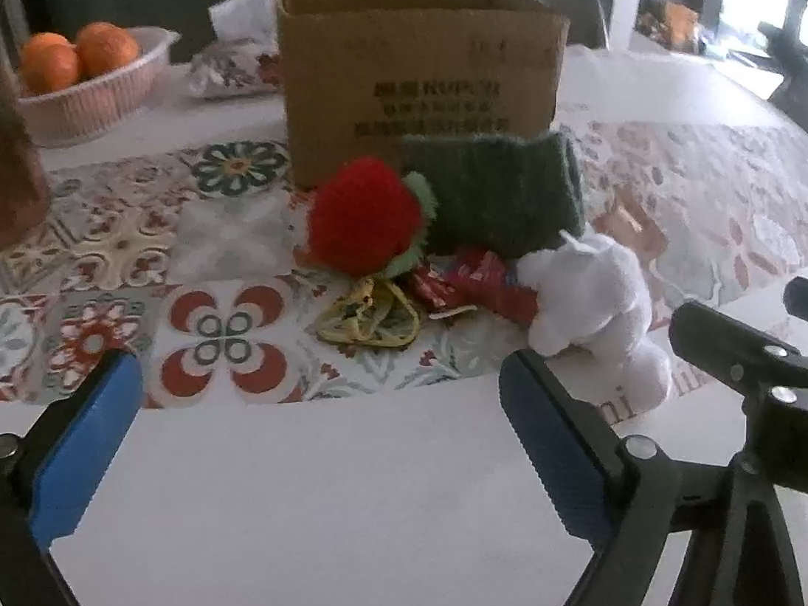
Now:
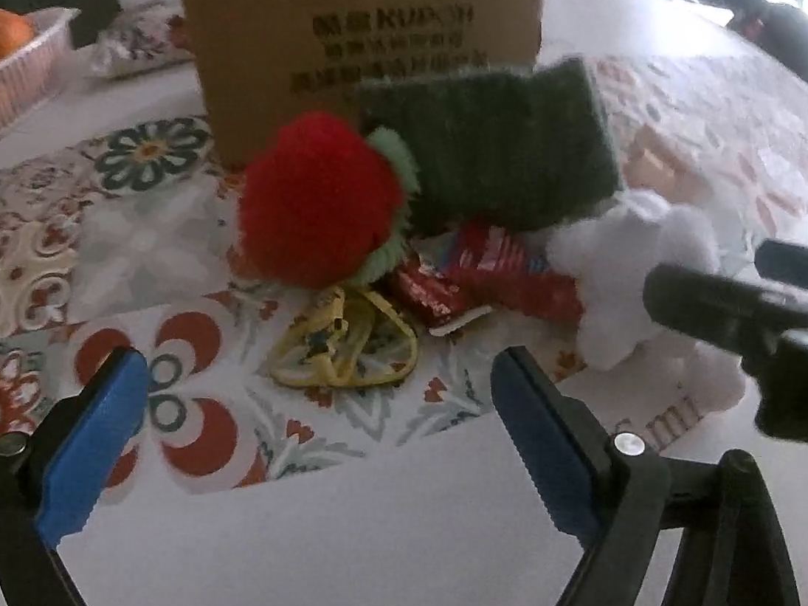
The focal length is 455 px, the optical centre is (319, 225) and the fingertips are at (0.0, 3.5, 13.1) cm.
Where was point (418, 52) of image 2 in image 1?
[453, 114]
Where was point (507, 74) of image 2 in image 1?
[509, 141]
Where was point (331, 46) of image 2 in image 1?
[387, 105]
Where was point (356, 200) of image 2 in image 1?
[389, 221]
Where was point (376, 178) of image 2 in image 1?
[405, 207]
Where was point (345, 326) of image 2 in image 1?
[371, 302]
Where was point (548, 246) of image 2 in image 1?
[518, 265]
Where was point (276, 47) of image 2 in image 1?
[345, 102]
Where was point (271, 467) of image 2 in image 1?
[306, 392]
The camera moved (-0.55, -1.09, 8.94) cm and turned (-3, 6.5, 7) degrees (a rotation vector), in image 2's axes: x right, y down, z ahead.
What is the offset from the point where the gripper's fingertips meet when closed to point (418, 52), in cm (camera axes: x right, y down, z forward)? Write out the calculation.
In image 1: (453, 114)
Lens distortion: small
Without the rotation = (453, 114) rotated by (3, -6.5, -7) degrees = (385, 79)
Shift in x = 385 - 418 = -33 px
Pixels from centre = 385 - 319 = 66 px
Depth = (focal length * move right - pixels from centre * move ahead) / shift = (455 * (-0.55) - 66 * 8.94) / (-33) = (-250.25 - 590.04) / (-33) = -840.29 / (-33) = 25.5 cm
Right of the camera ~ 5.9 cm
Down from the camera ~ -10.5 cm
From the fingertips = (right, down, depth) - fingertips = (5.9, -10.5, 25.5) - (0.0, 3.5, 13.1) = (5.9, -14.0, 12.4) cm
If I closed now, would that point be between the fingertips? no
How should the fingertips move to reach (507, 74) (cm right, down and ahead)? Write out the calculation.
In image 1: (509, 141)
Lens distortion: large, but it mostly cancels out here
Without the rotation = (509, 141) rotated by (3, -6.5, -7) degrees = (440, 101)
Shift in x = 440 - 507 = -67 px
Pixels from centre = 440 - 319 = 121 px
Depth = (focal length * move right - pixels from centre * move ahead) / shift = (455 * (-0.55) - 121 * 8.94) / (-67) = (-250.25 - 1081.74) / (-67) = -1331.99 / (-67) = 19.9 cm
Right of the camera ~ 9.1 cm
Down from the camera ~ -7.4 cm
From the fingertips = (right, down, depth) - fingertips = (9.1, -7.4, 19.9) - (0.0, 3.5, 13.1) = (9.1, -10.9, 6.8) cm
If I closed now, would that point be between the fingertips? no
